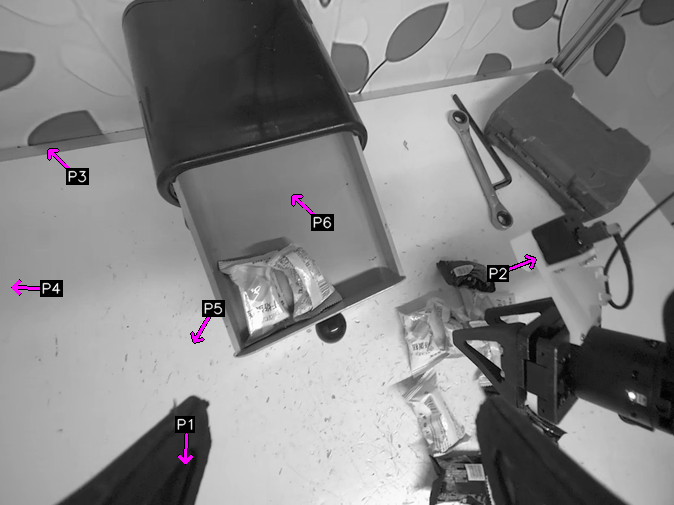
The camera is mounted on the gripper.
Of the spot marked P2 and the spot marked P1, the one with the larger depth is the spot marked P2.
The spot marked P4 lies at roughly 14in from the camera.
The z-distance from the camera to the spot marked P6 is 12in.
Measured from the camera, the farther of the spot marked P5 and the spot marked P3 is the spot marked P3.
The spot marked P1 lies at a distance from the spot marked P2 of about 10in.
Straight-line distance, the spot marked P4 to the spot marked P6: 14in.
